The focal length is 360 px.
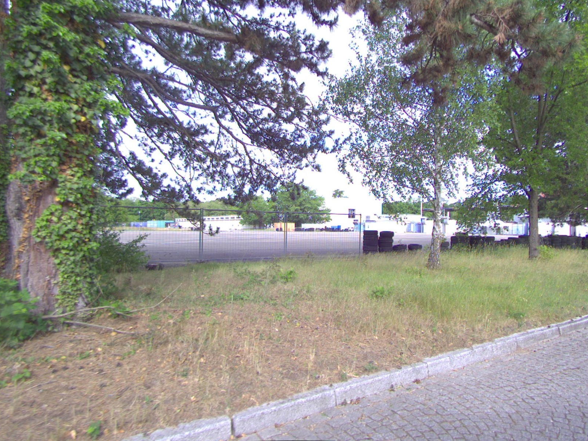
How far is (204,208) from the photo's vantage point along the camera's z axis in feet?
44.1

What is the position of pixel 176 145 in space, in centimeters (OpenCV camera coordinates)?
(-391, -240, 1213)

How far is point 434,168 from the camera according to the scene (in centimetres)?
1116

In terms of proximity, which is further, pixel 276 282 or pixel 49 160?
pixel 276 282

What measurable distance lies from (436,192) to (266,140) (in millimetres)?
5683

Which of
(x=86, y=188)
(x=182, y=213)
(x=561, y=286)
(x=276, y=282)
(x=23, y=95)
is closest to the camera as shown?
(x=23, y=95)

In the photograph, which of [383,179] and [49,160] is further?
[383,179]

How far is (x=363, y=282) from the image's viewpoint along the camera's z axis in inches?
268

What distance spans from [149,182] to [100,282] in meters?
5.50

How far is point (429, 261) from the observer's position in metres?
10.9

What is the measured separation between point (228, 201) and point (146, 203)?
2588 mm

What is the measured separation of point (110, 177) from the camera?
11.7 metres

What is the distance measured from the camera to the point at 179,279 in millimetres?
6974

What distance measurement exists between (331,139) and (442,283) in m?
4.36

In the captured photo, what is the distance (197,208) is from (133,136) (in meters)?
2.96

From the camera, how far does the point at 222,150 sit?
10.4m

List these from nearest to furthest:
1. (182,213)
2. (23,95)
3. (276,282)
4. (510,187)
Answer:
(23,95) → (276,282) → (182,213) → (510,187)

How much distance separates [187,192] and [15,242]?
753 centimetres

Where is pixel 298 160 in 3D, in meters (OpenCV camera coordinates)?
(0.15, -1.76, 11.06)

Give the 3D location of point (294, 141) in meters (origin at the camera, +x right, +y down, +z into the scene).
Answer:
(0.03, -2.20, 10.44)

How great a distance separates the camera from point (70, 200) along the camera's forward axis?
3.92 meters

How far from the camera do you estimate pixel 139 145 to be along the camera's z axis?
11813mm

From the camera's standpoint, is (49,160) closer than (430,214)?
Yes
